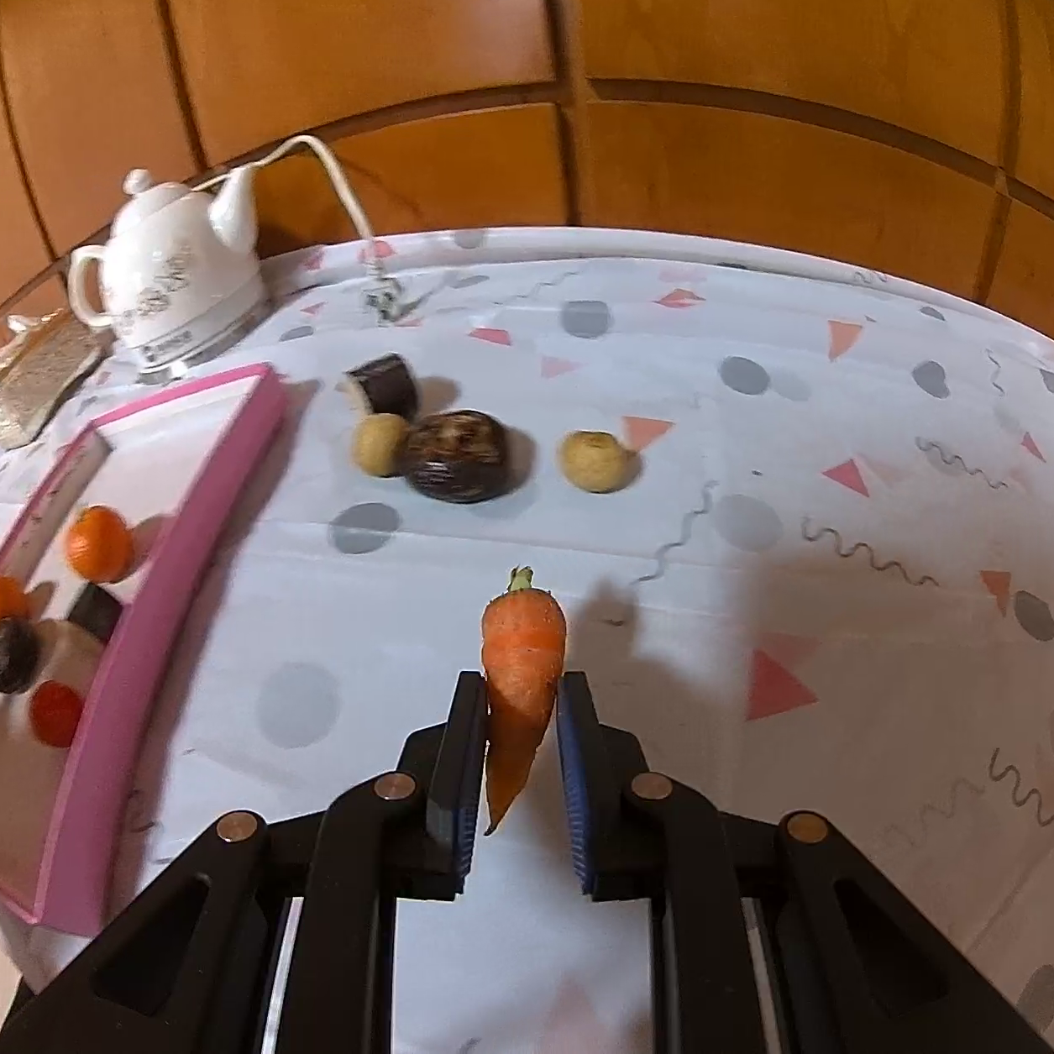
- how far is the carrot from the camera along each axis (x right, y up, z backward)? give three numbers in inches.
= (0.0, -0.7, -4.8)
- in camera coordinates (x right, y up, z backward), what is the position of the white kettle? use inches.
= (-10.9, 8.8, -12.1)
